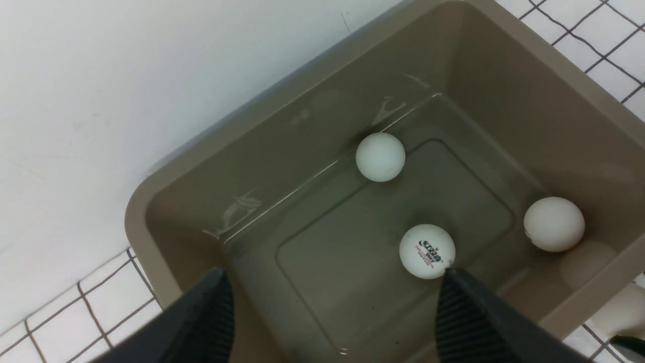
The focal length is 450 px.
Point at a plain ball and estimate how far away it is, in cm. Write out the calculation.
Location: (554, 218)
Edge pixels: (554, 197), (554, 251)
Span in the image = 251 - 197 = 54 px
Real span ~ 4.1 cm
Depth = focal length * real span / span in the image = 450 * 4.1 / 54 = 34.2 cm
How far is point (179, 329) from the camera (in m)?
0.09
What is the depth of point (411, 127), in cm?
40.3
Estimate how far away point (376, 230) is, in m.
0.37
